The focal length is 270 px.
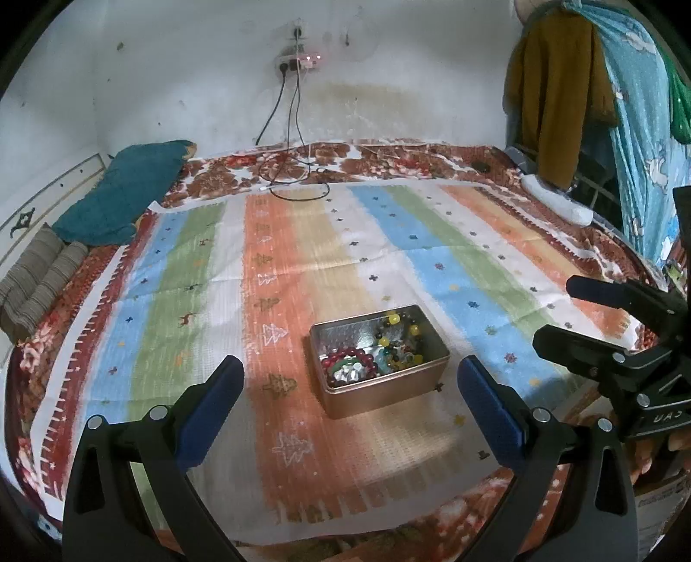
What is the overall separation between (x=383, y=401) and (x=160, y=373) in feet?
0.982

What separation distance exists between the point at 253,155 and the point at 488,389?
1.132m

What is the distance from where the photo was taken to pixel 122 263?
1.536 ft

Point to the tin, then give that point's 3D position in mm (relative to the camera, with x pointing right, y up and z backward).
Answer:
[379, 391], at (31, -111, -260)

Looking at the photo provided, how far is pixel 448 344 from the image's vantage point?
0.358m

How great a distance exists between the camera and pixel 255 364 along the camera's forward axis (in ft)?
1.033

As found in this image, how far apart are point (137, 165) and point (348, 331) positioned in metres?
0.968

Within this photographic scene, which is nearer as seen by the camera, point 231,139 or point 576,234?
point 576,234

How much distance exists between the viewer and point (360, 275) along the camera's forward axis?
47.9 cm

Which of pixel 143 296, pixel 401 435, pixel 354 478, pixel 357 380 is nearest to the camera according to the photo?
pixel 354 478

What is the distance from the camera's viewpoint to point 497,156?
1.071m

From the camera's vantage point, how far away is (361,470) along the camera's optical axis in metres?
0.222

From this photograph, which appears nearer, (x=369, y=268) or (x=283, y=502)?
(x=283, y=502)

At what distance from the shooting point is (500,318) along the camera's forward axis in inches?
15.78

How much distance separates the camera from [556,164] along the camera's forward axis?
82.1 cm

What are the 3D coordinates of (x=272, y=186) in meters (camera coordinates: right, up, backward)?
(-0.253, 0.322, -0.795)

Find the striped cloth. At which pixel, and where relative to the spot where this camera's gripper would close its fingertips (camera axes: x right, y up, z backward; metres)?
(431, 260), offset (0.166, 0.086, -0.392)

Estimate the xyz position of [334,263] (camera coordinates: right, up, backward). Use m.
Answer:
(-0.030, 0.041, -0.501)

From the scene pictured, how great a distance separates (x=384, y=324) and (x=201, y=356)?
254 millimetres
